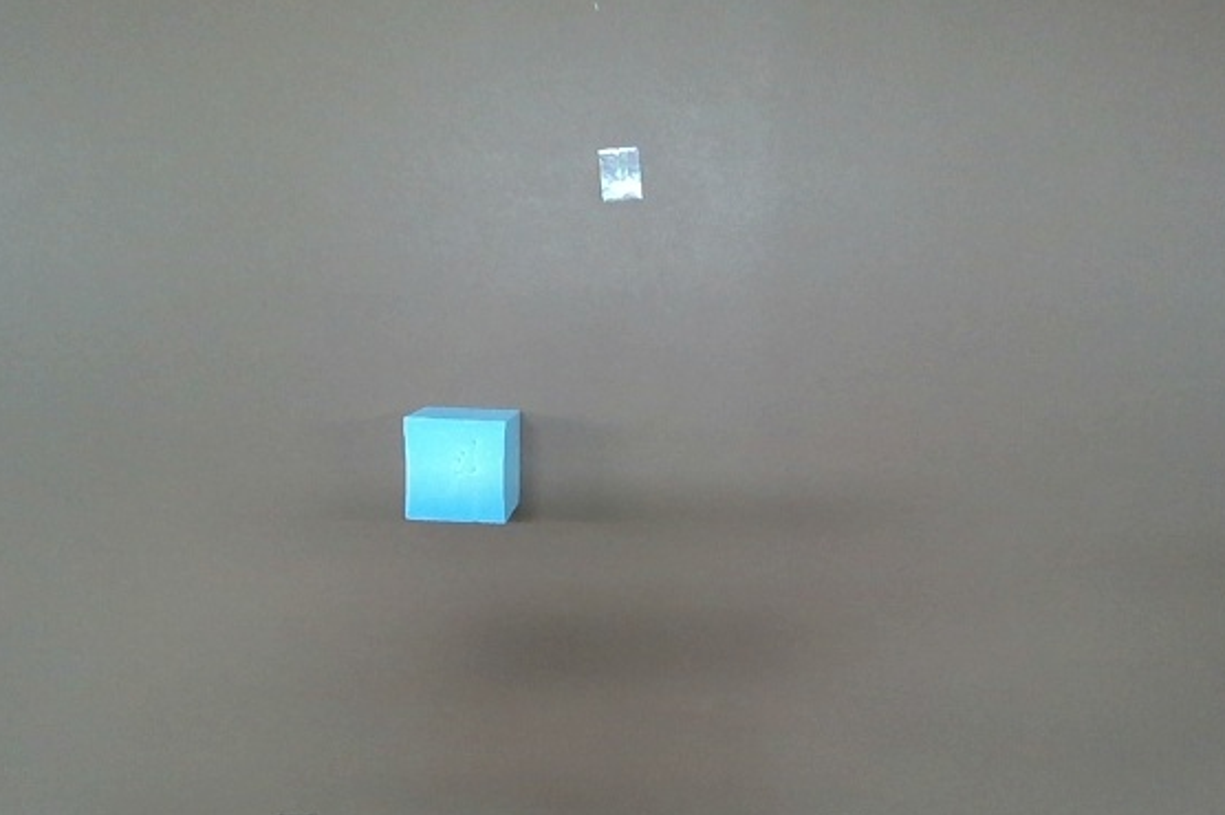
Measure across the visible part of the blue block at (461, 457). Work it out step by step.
Real span ≈ 6.6 cm
Edge pixels: (459, 520), (463, 407)
Span in pixels = √((463 - 459)² + (520 - 407)²) = 113 px
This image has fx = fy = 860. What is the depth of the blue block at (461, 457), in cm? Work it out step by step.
Depth = focal length × real span / span in pixels = 860 × 6.6 / 113 = 50.2 cm
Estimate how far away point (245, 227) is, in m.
0.519
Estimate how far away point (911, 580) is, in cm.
56.9
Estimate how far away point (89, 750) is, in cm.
60.9
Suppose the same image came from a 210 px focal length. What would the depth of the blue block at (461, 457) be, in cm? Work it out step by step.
Depth = focal length × real span / span in pixels = 210 × 6.6 / 113 = 12.3 cm
